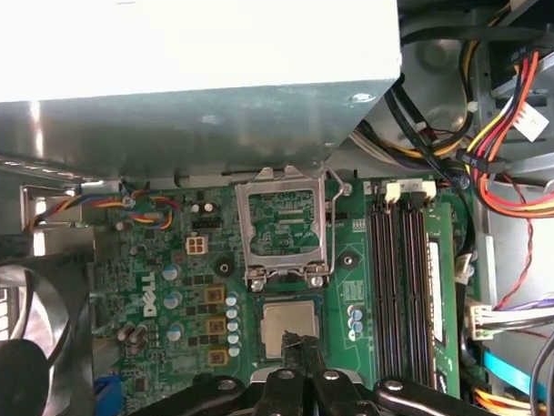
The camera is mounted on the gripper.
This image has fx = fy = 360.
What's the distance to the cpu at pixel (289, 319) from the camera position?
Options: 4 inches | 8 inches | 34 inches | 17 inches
8 inches
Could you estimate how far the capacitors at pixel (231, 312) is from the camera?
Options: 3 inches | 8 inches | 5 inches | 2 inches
8 inches
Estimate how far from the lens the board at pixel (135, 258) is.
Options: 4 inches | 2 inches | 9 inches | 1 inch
9 inches
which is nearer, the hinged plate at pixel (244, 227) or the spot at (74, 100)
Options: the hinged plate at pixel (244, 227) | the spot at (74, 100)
the spot at (74, 100)
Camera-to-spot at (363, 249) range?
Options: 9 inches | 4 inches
9 inches
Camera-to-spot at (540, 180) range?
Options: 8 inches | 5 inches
8 inches
